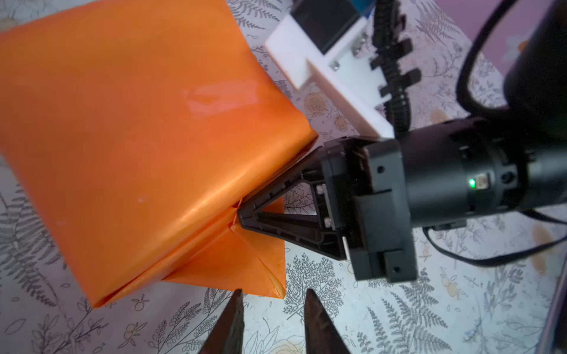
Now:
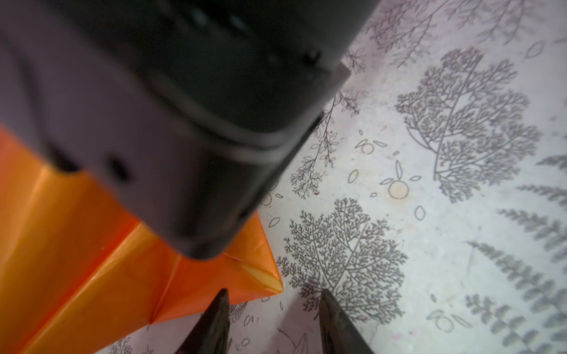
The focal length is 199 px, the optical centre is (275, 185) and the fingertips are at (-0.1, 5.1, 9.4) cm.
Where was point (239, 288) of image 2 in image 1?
[252, 283]
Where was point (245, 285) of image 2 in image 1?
[257, 282]
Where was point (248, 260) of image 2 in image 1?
[270, 268]
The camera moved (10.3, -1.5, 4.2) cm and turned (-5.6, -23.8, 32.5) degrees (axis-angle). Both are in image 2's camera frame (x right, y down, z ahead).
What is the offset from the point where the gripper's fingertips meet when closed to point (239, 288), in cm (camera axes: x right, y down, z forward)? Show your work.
Same point in image 1: (252, 283)
Lens distortion: small
Corrected for the turn = (252, 283) rotated by (5.6, 23.8, -32.5) degrees = (387, 242)
Parallax in x = 387 - 239 = 148 px
Pixels from centre = 387 - 275 = 112 px
Depth = (focal length * move right - pixels from centre * move ahead) / parallax = (199 * 10.3 - 112 * 4.2) / 148 = (2049.7 - 470.4) / 148 = 1579.3 / 148 = 10.7 cm
Right of the camera ≈ -1.9 cm
Down from the camera ≈ 5.1 cm
From the fingertips = (right, down, depth) - fingertips = (-1.9, 5.1, 10.7) - (-0.1, 5.1, 9.4) = (-1.8, 0.0, 1.3) cm
Is that point where the fingertips would close? maybe
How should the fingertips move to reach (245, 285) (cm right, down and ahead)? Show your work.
Same point in image 1: (257, 282)
Lens distortion: small
Corrected for the turn = (257, 282) rotated by (5.6, 23.8, -32.5) degrees = (391, 239)
Parallax in x = 391 - 245 = 146 px
Pixels from centre = 391 - 275 = 116 px
Depth = (focal length * move right - pixels from centre * move ahead) / parallax = (199 * 10.3 - 116 * 4.2) / 146 = (2049.7 - 487.2) / 146 = 1562.5 / 146 = 10.7 cm
Right of the camera ≈ -1.6 cm
Down from the camera ≈ 5.0 cm
From the fingertips = (right, down, depth) - fingertips = (-1.6, 5.0, 10.7) - (-0.1, 5.1, 9.4) = (-1.5, -0.1, 1.3) cm
Is that point where the fingertips would close? maybe
